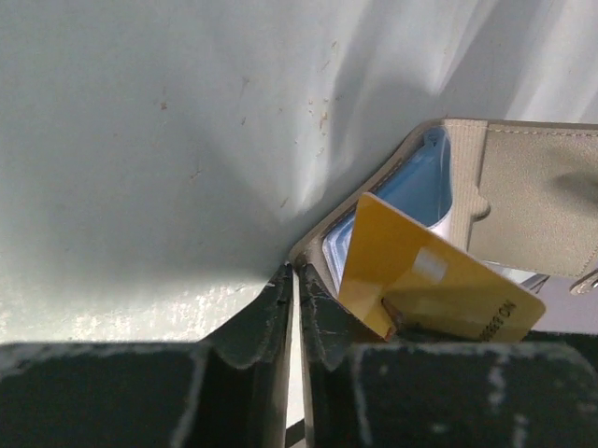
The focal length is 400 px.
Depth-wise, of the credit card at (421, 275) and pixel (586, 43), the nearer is the credit card at (421, 275).
